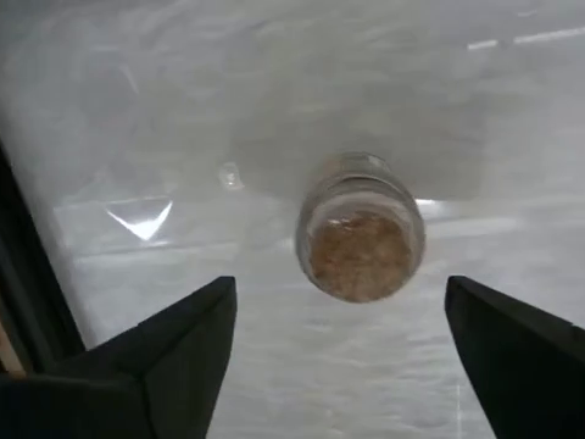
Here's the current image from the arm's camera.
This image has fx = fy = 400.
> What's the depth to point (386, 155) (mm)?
About 158 millimeters
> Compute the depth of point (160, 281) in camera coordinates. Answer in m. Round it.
About 0.19 meters
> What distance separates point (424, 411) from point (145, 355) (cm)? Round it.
About 18 centimeters
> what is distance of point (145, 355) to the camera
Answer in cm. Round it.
About 6 centimeters
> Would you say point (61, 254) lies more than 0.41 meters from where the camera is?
No
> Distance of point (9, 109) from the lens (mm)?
About 174 millimeters
